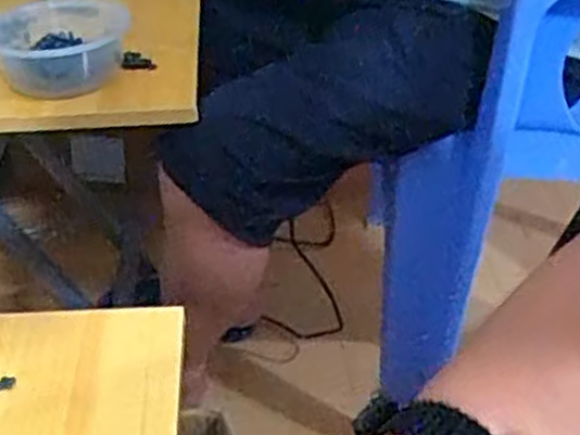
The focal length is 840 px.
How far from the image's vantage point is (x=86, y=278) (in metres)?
1.191

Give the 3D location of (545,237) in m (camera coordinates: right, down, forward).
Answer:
(0.362, 0.026, 1.258)

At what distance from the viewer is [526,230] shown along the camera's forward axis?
1.254 meters

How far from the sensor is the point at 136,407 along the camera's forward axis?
1.468 feet

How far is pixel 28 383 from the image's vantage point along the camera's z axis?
1.491 feet

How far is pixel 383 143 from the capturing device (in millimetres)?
832

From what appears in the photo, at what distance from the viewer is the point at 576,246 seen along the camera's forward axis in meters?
0.341

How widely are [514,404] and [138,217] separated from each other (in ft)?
3.091

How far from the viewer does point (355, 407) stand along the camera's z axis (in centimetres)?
106.8

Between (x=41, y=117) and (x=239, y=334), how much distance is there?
1.655 ft

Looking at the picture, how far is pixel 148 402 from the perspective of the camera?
17.67 inches

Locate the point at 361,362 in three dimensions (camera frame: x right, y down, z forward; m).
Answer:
(0.088, 0.186, 1.108)

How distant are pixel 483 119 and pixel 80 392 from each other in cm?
48.2

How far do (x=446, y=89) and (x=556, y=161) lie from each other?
12.3 centimetres

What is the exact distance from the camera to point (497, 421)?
280 millimetres

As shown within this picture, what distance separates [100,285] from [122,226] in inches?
3.73

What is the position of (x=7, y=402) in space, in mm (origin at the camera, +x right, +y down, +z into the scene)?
(-151, 99, 441)
